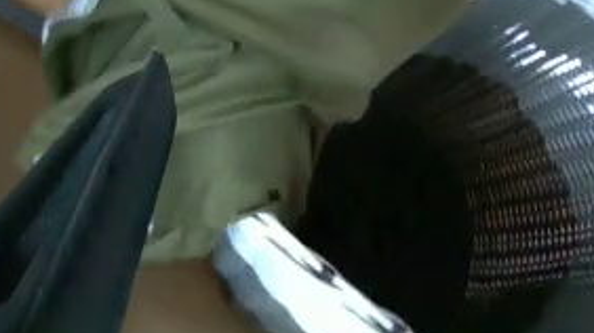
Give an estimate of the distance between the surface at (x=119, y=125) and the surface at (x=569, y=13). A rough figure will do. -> ~52 cm
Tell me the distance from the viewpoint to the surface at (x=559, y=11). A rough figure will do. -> ~57 cm
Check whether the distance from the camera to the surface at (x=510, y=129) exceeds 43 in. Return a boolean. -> false
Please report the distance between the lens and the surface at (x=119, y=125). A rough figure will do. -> ~15 cm
